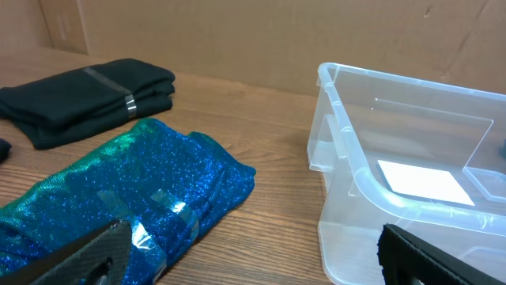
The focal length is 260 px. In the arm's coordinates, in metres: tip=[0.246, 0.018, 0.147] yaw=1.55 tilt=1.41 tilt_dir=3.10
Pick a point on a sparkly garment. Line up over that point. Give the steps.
Sparkly garment: at (118, 201)
Where the gripper would land: below the picture
Offset right in the picture ≈ -0.101 m
Offset up in the picture ≈ 0.091 m
Picture right, in the arm's axes = (cos(yaw), sin(yaw)) = (cos(1.55), sin(1.55)) = (0.021, 1.000)
Picture up, in the arm's axes = (-sin(yaw), cos(yaw)) = (-1.000, 0.021)
Move = offset right × picture right + offset up × picture up = -0.101 × (0.021, 1.000) + 0.091 × (-1.000, 0.021) = (-0.093, -0.099) m
Target = tip + move = (0.246, 0.018) + (-0.093, -0.099) = (0.153, -0.081) m
Distance to move = √((-0.093)² + (-0.099)²) = 0.136 m
Lined up already (within 0.02 m)? 0.136 ≥ 0.02, so no
